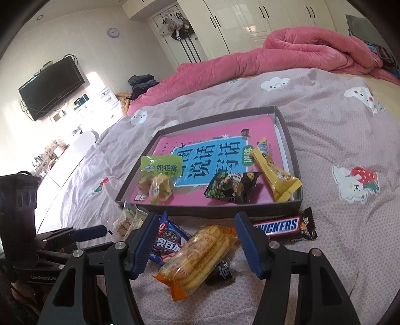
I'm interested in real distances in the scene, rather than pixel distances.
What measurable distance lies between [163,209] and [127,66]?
8.687ft

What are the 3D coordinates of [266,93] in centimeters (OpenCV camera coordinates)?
(17.9, -21.3, 33.7)

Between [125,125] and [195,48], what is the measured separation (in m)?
3.027

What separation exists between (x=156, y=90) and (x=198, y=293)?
3.082 feet

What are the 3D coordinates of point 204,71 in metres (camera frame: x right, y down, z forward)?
(0.033, -0.509, 0.629)

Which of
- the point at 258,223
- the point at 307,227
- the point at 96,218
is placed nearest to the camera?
the point at 307,227

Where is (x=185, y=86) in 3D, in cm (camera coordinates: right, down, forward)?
(-6.3, -42.8, 65.7)

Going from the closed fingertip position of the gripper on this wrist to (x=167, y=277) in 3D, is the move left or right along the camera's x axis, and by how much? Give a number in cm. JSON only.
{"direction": "left", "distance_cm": 2.9}

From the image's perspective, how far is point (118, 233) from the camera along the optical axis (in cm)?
21.5

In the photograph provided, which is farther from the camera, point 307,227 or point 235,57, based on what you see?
point 235,57

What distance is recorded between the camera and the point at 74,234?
0.498 ft

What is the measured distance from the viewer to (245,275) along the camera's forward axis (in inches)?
5.14

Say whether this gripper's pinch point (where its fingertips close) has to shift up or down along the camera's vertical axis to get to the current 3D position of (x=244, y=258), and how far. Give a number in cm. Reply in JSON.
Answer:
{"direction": "down", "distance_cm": 5.5}

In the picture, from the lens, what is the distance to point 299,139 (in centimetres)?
21.9

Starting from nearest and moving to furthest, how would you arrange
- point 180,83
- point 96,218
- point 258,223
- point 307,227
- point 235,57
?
1. point 307,227
2. point 258,223
3. point 96,218
4. point 235,57
5. point 180,83

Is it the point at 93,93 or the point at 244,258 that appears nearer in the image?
the point at 244,258

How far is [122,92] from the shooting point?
157.1 cm

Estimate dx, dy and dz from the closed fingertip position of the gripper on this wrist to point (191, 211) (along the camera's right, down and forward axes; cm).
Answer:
(-1.0, 1.1, 6.7)

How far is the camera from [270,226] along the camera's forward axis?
14.7 centimetres

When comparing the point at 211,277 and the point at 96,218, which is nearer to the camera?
the point at 211,277

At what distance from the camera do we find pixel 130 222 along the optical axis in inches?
8.43

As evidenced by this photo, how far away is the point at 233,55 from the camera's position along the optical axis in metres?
0.568

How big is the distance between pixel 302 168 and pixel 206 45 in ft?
8.917

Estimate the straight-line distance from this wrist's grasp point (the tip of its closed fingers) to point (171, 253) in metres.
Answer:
0.068

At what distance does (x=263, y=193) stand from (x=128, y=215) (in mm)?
202

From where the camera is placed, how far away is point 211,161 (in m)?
0.272

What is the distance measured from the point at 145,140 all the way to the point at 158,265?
13.30 inches
